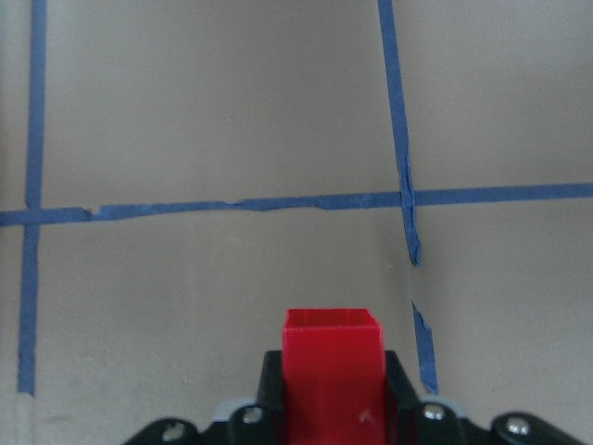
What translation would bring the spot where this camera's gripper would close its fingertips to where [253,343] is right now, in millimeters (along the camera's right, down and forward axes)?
(-39, 15, 100)

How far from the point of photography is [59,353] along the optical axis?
256 millimetres

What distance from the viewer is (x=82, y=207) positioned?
0.891ft

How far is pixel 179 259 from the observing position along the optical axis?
267 millimetres

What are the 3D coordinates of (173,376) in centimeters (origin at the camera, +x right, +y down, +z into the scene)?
(-7.4, 9.2, 25.6)

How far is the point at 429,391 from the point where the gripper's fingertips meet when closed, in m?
0.126

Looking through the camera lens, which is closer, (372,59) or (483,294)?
(483,294)

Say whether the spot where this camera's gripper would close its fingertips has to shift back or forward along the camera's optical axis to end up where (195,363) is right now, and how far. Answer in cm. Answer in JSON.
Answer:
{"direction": "forward", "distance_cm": 9.7}

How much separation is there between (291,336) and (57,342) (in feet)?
0.620

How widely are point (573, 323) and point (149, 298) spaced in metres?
0.263

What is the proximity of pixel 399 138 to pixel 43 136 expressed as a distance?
0.233m

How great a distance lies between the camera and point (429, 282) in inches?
10.60

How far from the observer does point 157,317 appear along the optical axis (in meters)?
0.261

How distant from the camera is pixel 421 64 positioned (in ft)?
0.966

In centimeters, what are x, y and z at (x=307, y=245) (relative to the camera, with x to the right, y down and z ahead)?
(0.5, 1.4, 27.1)

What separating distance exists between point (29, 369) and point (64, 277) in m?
0.057

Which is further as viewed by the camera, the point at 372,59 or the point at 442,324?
the point at 372,59

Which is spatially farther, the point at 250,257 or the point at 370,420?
the point at 250,257

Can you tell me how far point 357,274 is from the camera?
26.9 cm

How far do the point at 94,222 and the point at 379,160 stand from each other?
186mm

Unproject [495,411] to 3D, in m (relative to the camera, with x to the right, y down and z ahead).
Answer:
(0.118, 0.113, 0.258)

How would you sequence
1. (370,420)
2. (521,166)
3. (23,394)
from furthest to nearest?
(521,166), (23,394), (370,420)

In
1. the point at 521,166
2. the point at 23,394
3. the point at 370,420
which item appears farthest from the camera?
the point at 521,166

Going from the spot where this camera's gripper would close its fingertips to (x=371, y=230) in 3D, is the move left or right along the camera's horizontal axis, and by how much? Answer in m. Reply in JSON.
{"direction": "right", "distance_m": 0.034}

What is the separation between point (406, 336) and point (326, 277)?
60 mm

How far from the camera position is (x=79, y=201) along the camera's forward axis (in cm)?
27.2

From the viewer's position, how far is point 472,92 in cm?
29.2
